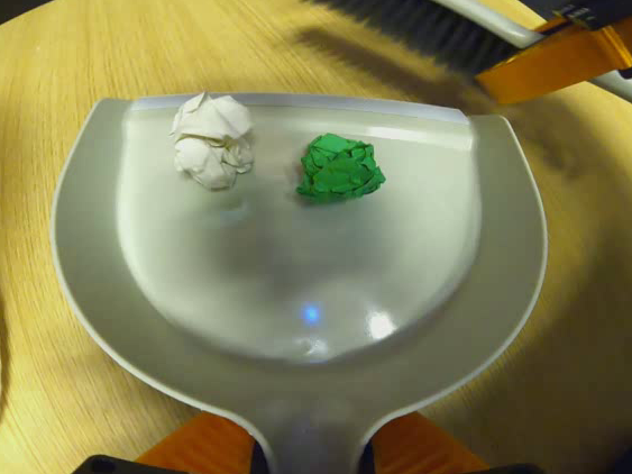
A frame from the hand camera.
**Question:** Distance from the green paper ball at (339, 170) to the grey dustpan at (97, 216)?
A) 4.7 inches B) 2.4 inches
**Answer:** A)

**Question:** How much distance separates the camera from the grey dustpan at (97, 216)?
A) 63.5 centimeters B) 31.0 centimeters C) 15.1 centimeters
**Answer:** C)

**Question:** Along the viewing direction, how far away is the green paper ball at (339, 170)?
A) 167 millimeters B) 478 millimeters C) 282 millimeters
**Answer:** A)

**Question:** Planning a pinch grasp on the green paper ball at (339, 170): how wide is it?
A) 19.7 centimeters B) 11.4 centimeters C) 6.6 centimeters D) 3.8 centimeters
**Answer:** D)

